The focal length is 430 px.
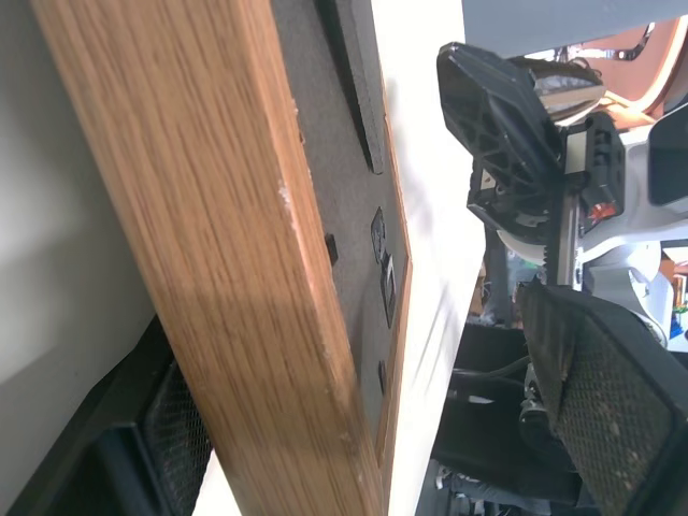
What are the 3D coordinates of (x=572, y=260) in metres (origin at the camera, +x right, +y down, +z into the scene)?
(0.085, 0.000, 0.157)

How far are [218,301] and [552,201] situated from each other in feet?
0.486

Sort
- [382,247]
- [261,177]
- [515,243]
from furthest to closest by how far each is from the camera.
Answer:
[515,243] → [382,247] → [261,177]

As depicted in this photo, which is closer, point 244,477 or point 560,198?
point 244,477

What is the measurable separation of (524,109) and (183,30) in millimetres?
120

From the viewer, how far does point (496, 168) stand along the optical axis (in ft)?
0.526

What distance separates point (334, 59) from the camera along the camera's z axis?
9.1 cm

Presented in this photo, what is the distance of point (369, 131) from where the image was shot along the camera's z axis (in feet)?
0.373

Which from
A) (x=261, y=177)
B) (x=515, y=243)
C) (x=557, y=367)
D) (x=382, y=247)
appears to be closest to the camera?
(x=261, y=177)

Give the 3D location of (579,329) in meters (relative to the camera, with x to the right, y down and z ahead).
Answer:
(0.040, 0.012, 0.072)

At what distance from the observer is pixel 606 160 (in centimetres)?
15.5

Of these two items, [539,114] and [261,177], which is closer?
[261,177]

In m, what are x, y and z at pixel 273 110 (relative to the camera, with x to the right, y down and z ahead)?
(-0.009, -0.019, 0.053)

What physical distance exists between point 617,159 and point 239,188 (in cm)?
16.1

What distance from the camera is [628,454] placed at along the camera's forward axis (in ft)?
0.200

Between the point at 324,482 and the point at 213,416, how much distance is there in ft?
0.065

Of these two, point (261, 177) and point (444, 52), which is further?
point (444, 52)

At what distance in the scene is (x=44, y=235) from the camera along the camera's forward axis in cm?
6.9

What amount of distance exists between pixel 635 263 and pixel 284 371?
23.4 cm

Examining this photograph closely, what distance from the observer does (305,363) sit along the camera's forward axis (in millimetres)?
58

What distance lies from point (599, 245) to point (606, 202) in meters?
0.030

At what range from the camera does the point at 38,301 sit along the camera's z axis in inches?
2.70

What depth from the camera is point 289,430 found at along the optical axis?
61 mm
